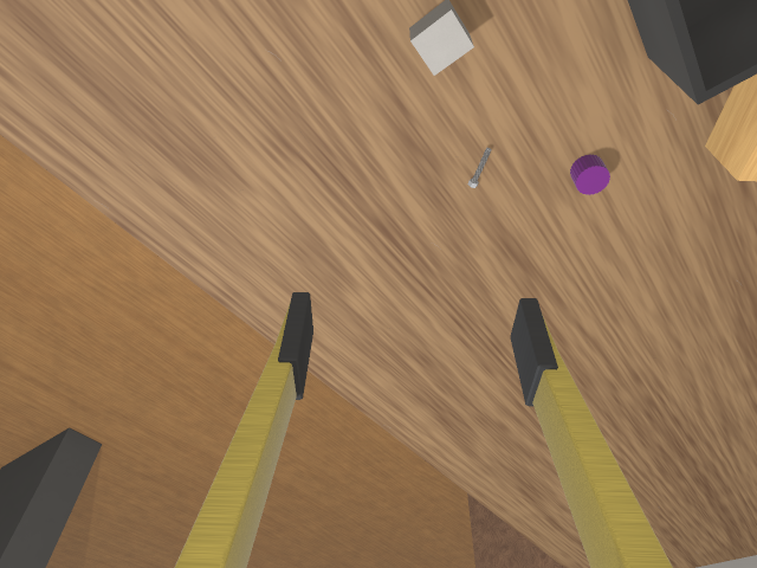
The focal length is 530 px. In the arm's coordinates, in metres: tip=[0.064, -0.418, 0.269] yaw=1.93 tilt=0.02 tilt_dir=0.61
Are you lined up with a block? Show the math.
Block: at (440, 37)
Going straight down, the gripper lands at: (402, 71)
Offset right in the image ≈ 0.020 m
Offset up in the image ≈ 0.027 m
Image right, in the arm's axes = (cos(yaw), sin(yaw)) = (cos(1.93), sin(1.93)) = (-0.352, 0.936)
Image up, in the arm's axes = (-sin(yaw), cos(yaw)) = (-0.936, -0.352)
Move = offset right * image right + offset up * image up = 0.020 * (-0.352, 0.936) + 0.027 * (-0.936, -0.352) = (-0.032, 0.009) m
Target = tip + move = (0.064, -0.418) + (-0.032, 0.009) = (0.032, -0.409) m
Distance to move = sqrt((-0.032)^2 + 0.009^2) = 0.033 m
Lined up (within 0.02 m)? 0.033 >= 0.02, so no
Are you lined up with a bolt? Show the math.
Bolt: at (481, 163)
Going straight down, the gripper lands at: (402, 71)
Offset right in the image ≈ 0.057 m
Offset up in the image ≈ -0.061 m
Image right, in the arm's axes = (cos(yaw), sin(yaw)) = (cos(1.93), sin(1.93)) = (-0.352, 0.936)
Image up, in the arm's axes = (-sin(yaw), cos(yaw)) = (-0.936, -0.352)
Move = offset right * image right + offset up * image up = 0.057 * (-0.352, 0.936) + (-0.061) * (-0.936, -0.352) = (0.037, 0.075) m
Target = tip + move = (0.064, -0.418) + (0.037, 0.075) = (0.101, -0.343) m
Distance to move = sqrt(0.037^2 + 0.075^2) = 0.084 m
Lined up (within 0.02 m)? 0.084 >= 0.02, so no
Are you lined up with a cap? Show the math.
Cap: at (589, 174)
Going straight down, the gripper lands at: (402, 71)
Offset right in the image ≈ 0.129 m
Offset up in the image ≈ -0.061 m
Image right, in the arm's axes = (cos(yaw), sin(yaw)) = (cos(1.93), sin(1.93)) = (-0.352, 0.936)
Image up, in the arm's axes = (-sin(yaw), cos(yaw)) = (-0.936, -0.352)
Move = offset right * image right + offset up * image up = 0.129 * (-0.352, 0.936) + (-0.061) * (-0.936, -0.352) = (0.012, 0.142) m
Target = tip + move = (0.064, -0.418) + (0.012, 0.142) = (0.076, -0.276) m
Distance to move = sqrt(0.012^2 + 0.142^2) = 0.143 m
Lined up (within 0.02 m)? 0.143 >= 0.02, so no
